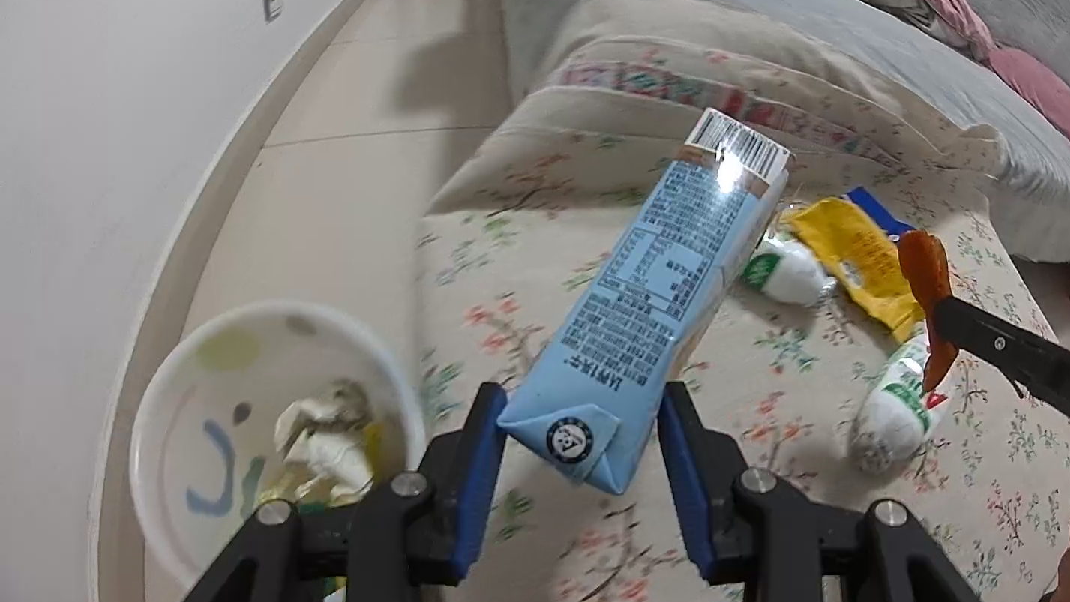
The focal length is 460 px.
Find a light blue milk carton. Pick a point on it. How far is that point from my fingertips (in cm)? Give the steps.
Where the fingertips would meet: at (579, 401), depth ≈ 13.1 cm
Light blue milk carton: at (660, 289), depth ≈ 11.3 cm
Forward = object depth − fingertip depth = 11.3 − 13.1 = -1.8 cm
Right of the fingertips ≈ 2.0 cm
Down from the fingertips ≈ -3.3 cm
Total distance = √(forward² + right² + down²) = √((-1.8)² + 2.0² + (-3.3)²) = 4.3 cm
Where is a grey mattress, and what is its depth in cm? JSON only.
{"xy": [750, 4], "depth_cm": 30.0}
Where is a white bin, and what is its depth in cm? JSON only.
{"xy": [262, 439], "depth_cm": 28.9}
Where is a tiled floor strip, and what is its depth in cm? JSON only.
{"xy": [323, 109], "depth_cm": 91.8}
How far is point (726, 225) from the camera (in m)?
0.121
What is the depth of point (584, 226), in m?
0.290
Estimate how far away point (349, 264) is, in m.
0.648
